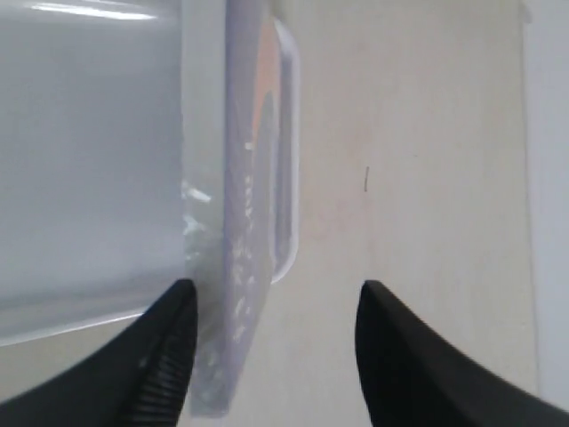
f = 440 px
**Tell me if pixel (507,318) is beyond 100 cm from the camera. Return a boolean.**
false

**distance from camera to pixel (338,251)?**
37.6 cm, roughly.

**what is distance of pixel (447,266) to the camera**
Approximately 45.6 cm.

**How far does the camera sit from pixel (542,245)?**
Roughly 51.8 cm from the viewpoint.

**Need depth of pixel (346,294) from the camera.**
That's 38.7 cm.

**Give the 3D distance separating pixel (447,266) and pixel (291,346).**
Estimated: 19.6 cm.

